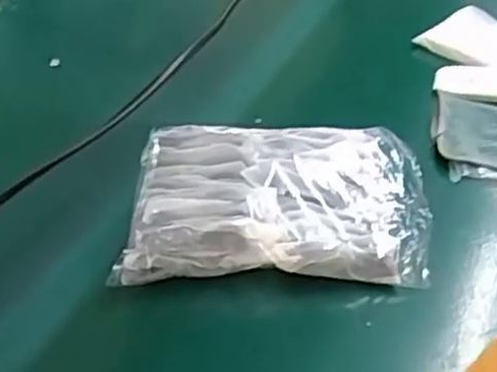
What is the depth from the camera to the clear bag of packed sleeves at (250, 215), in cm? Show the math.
Edges: (131, 215), (432, 217)
Actual span across the line of sight ≈ 33.1 cm
Apparent span = √((432 − 131)² + (217 − 215)²) = 301 px
Focal length ≈ 690 px
Depth = focal length × actual span / apparent span = 690 × 33.1 / 301 = 75.9 cm
